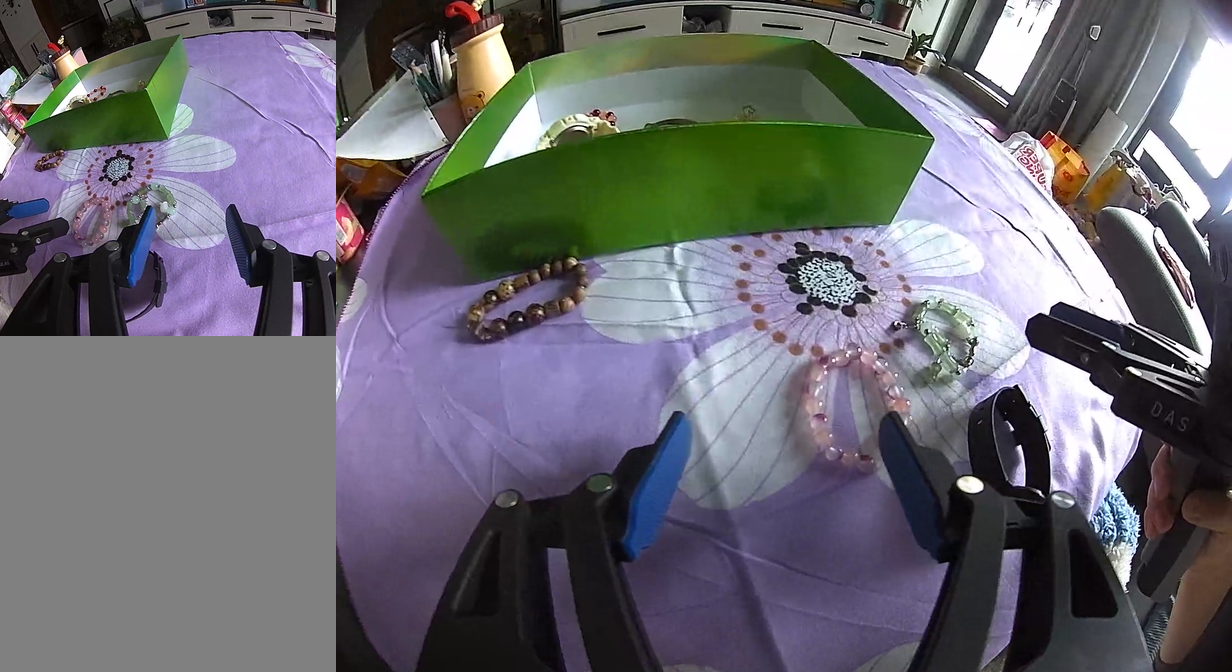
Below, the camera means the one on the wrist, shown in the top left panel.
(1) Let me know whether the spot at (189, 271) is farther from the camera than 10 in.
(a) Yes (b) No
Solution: b
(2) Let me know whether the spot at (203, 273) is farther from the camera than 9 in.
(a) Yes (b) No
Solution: b
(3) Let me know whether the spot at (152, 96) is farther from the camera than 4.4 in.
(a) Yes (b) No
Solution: a
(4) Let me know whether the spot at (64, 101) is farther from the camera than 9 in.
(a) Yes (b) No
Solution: a
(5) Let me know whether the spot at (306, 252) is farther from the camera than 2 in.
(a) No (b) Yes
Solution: b
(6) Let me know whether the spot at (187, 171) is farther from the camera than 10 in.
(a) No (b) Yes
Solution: a
